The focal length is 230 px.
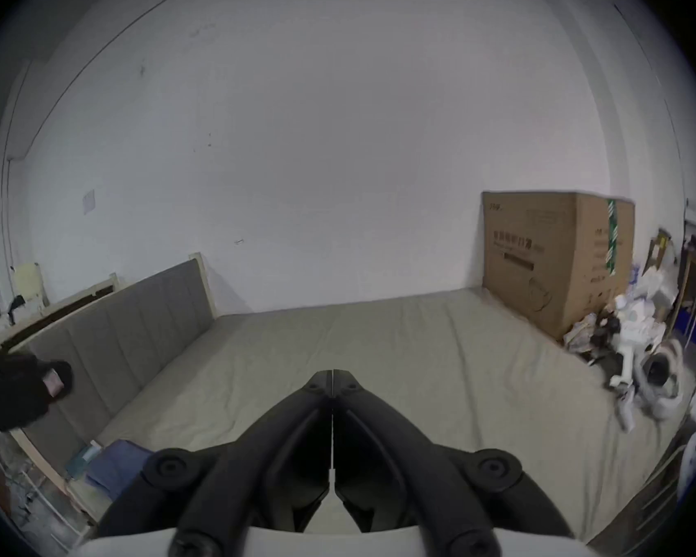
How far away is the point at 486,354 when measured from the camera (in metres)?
0.625

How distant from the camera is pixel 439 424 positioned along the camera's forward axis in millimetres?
432

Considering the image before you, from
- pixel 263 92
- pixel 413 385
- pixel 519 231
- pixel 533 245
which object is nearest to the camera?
pixel 413 385

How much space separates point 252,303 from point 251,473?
4.095ft

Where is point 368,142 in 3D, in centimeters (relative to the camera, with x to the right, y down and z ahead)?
(10.0, -61.7, 94.6)

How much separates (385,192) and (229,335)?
3.179 ft

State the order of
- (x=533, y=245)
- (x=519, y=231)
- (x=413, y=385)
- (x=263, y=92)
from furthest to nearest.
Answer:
1. (x=263, y=92)
2. (x=519, y=231)
3. (x=533, y=245)
4. (x=413, y=385)

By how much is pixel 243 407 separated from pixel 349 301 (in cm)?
74.5

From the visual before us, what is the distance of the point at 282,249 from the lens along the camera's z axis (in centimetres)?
110.1

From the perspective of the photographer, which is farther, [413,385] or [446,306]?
[446,306]

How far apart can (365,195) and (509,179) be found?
31.08 inches

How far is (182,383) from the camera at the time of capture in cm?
61.3

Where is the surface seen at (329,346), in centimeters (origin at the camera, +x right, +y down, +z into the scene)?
(-6.3, 24.2, 80.8)

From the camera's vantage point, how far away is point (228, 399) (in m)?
0.556

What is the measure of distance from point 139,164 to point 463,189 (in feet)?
6.132

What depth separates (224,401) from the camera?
0.549 m

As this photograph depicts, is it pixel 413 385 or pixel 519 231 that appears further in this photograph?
pixel 519 231

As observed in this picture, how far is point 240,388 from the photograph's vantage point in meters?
0.606

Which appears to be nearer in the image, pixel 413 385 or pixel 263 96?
pixel 413 385

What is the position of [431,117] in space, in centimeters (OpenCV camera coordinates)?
(41.1, -76.1, 89.4)

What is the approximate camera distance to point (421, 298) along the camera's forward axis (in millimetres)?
1109

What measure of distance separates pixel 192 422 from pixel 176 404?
0.122 meters

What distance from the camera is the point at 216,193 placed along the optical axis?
101.1cm
